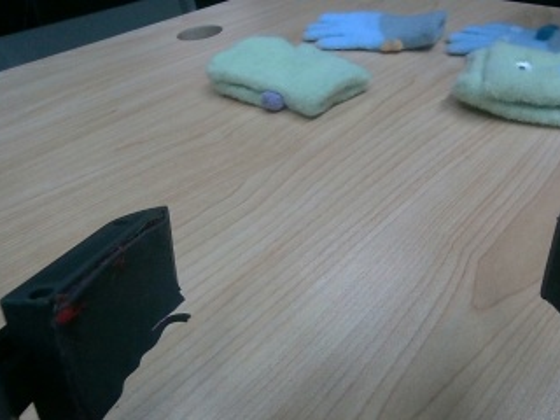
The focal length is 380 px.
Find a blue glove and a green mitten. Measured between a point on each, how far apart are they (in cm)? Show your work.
Blue glove: at (373, 30), depth ≈ 34.2 cm
Green mitten: at (275, 74), depth ≈ 26.6 cm
Difference in the image plane ≈ 10.4 cm
Depth difference = 34.2 − 26.6 = 7.6 cm
Distance = √(difference in the image plane² + depth difference²) = √(10.4² + 7.6²) = 12.9 cm
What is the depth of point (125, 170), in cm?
22.6
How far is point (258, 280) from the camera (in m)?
0.16
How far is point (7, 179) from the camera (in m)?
0.23
